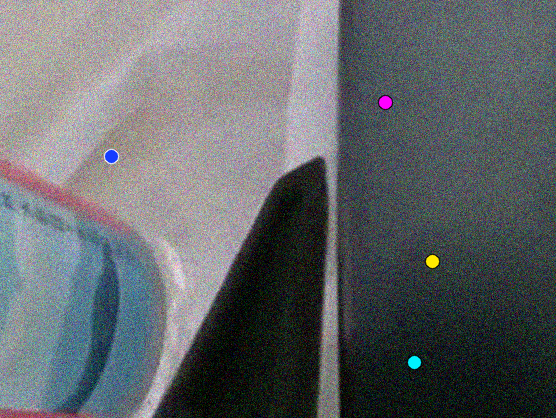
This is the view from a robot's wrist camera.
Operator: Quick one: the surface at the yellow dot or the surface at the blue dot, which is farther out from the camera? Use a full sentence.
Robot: Checking the surface at the blue dot against the surface at the yellow dot, the farther from the camera turns out to be the surface at the blue dot.
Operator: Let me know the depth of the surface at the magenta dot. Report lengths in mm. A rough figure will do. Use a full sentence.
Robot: From where the picture was taken, the surface at the magenta dot is about 83 millimeters away.
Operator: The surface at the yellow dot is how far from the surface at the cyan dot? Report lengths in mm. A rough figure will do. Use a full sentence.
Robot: distance from the surface at the cyan dot to the surface at the yellow dot is roughly 11 millimeters
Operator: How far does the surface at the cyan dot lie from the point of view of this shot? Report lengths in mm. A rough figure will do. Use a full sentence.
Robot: The surface at the cyan dot has a depth from the camera of 82 millimeters.
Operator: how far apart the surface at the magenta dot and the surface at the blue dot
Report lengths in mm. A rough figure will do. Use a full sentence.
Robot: The direct distance between the surface at the magenta dot and the surface at the blue dot works out to 135 millimeters.
